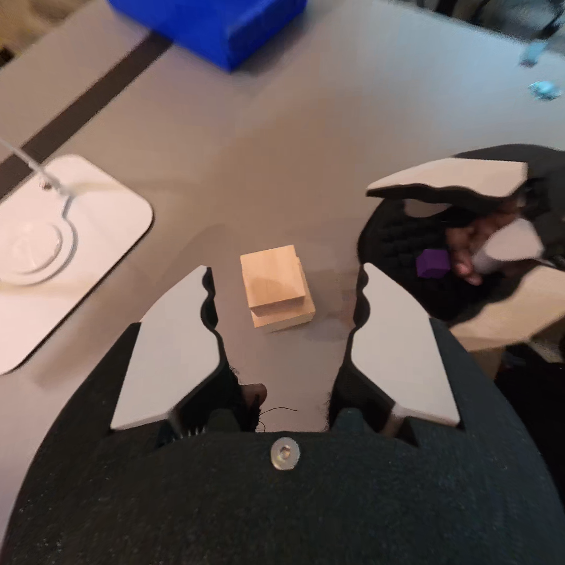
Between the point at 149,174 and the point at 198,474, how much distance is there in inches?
13.69

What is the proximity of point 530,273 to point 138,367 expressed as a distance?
19.3cm

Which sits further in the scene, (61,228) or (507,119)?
(507,119)

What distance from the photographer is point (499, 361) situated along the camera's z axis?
0.751 ft

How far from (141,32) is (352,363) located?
1.903 feet

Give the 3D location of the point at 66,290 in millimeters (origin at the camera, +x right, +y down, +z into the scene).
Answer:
(-227, 9, 264)

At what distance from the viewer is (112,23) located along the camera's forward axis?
401mm

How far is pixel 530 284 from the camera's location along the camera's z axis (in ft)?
0.438

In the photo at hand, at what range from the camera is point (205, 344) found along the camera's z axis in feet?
0.263

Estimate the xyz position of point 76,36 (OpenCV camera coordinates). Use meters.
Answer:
(-0.325, -0.389, 0.395)

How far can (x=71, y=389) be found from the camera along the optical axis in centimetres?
23.8

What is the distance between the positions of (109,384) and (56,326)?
26.2 centimetres

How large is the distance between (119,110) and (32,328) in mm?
298

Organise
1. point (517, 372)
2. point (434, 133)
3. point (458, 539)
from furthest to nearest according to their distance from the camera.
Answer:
1. point (434, 133)
2. point (517, 372)
3. point (458, 539)

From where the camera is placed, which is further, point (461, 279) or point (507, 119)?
point (507, 119)

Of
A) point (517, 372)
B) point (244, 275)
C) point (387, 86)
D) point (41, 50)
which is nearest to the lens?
point (244, 275)

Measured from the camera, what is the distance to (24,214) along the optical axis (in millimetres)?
293

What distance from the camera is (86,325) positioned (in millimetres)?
256

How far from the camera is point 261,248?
0.275 m

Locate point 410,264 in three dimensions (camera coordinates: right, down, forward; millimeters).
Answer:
(126, -17, 242)

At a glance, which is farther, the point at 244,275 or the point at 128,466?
the point at 244,275

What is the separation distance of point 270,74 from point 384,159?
0.210 meters

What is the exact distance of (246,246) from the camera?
0.277 meters
